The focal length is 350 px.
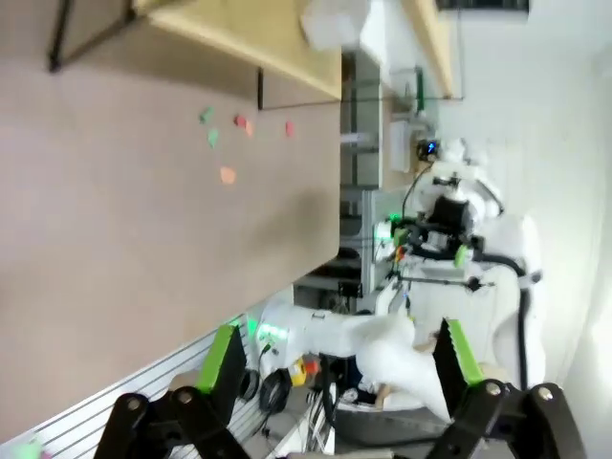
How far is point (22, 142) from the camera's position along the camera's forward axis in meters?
0.250

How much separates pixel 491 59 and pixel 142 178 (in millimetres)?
3462

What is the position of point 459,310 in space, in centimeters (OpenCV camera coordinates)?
(157.5, 78.4, 331.9)

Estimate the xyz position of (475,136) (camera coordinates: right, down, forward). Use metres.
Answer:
(1.615, -0.951, 2.984)

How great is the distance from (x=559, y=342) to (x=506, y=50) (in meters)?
3.105

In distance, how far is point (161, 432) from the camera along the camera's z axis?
0.089 meters

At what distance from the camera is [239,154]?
578 mm

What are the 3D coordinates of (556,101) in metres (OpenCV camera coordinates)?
(2.357, -1.266, 2.520)

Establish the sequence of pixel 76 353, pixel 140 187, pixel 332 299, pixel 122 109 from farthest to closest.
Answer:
pixel 332 299 > pixel 140 187 > pixel 122 109 > pixel 76 353

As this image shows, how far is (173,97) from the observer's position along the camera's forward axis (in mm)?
430

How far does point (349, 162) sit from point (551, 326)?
281.3 centimetres

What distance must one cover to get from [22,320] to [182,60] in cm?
39.4

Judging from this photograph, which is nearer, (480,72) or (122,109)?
(122,109)

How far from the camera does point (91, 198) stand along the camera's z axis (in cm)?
33.8

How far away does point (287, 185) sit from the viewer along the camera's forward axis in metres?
0.729

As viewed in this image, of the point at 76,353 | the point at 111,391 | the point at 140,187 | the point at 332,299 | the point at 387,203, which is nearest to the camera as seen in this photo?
the point at 76,353

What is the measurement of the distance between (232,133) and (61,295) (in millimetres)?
370

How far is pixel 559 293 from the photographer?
9.459 ft

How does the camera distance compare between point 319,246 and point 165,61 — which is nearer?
point 165,61

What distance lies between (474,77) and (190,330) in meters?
3.393

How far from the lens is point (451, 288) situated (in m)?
3.312

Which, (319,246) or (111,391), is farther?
(319,246)

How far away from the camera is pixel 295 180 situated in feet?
2.495
